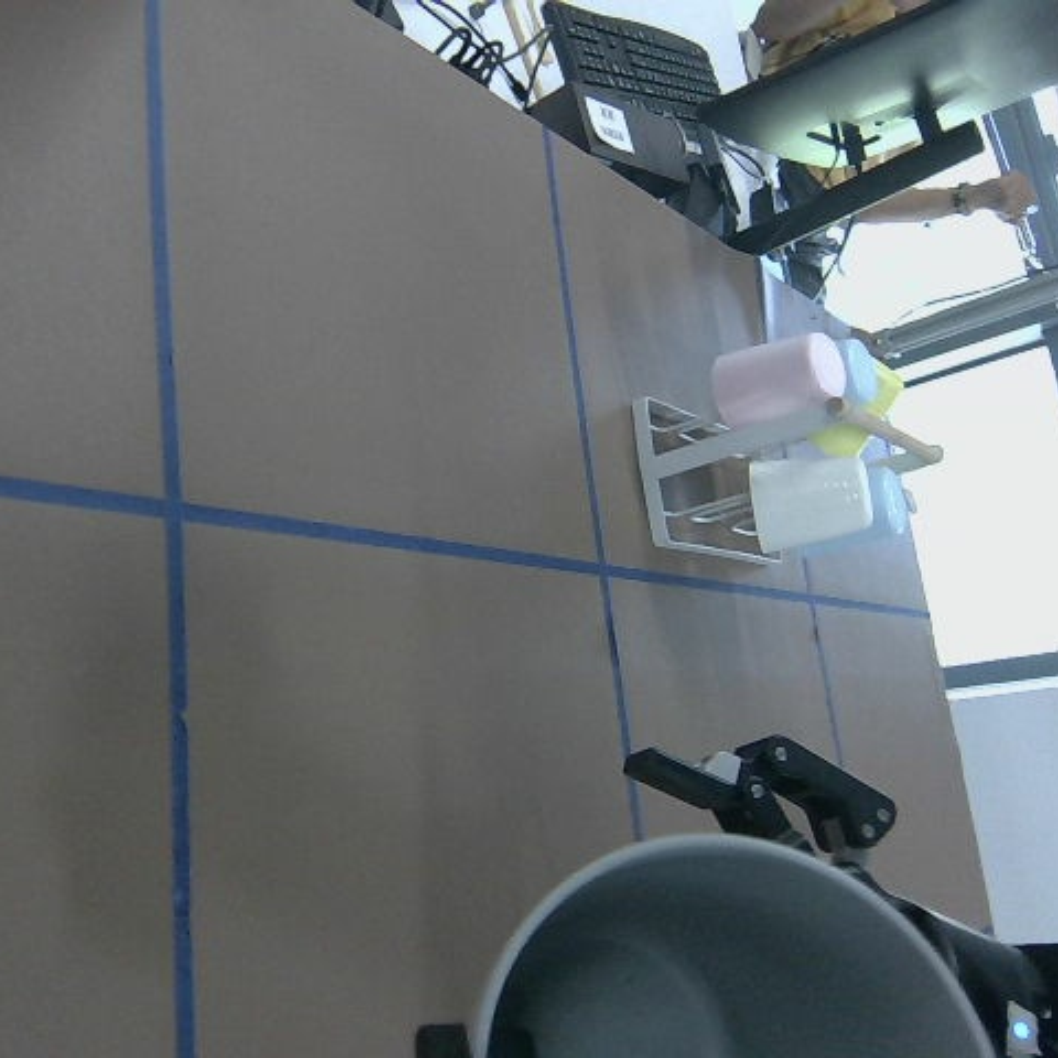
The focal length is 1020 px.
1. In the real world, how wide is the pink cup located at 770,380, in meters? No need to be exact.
Around 0.06 m across.
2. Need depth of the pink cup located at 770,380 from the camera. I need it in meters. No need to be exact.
That's 0.82 m.
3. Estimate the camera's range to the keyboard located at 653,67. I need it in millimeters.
1314 mm, roughly.
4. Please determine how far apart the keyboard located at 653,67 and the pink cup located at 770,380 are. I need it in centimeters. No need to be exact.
Approximately 69 cm.
